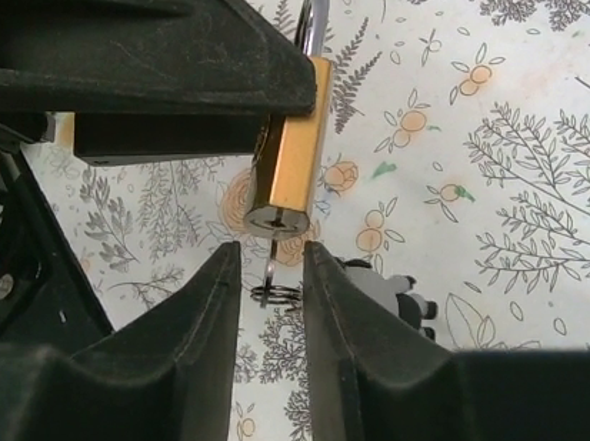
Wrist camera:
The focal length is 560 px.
Need to know the nearer one: the surface at [147, 92] or the surface at [516, 337].
Answer:
The surface at [147, 92]
Is the surface at [20, 30] farther from the camera than the surface at [319, 9], or is it the other way around?
Answer:
The surface at [319, 9]
If I drew a straight line from the surface at [20, 30] to the surface at [319, 9], how long would it be? A rough figure will do.
Answer:
0.07 metres
Check which of the surface at [583, 12] and the surface at [323, 378] is farther from the camera.
Answer:
The surface at [583, 12]
Check whether the distance from the camera to the surface at [356, 30] exceeds 0.4 metres. Yes or no?
Answer:
No
